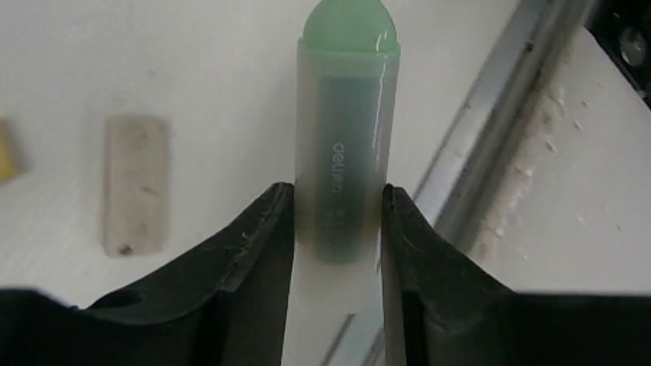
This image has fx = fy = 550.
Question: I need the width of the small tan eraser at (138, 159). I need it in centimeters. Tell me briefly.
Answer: Around 2.3 cm, I'd say.

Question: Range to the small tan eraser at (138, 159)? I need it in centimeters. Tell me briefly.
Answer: Depth: 21.2 cm.

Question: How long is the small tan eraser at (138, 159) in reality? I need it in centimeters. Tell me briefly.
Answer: Best guess, 5.3 cm.

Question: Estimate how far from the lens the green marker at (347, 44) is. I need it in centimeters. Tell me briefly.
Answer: Roughly 12.2 cm.

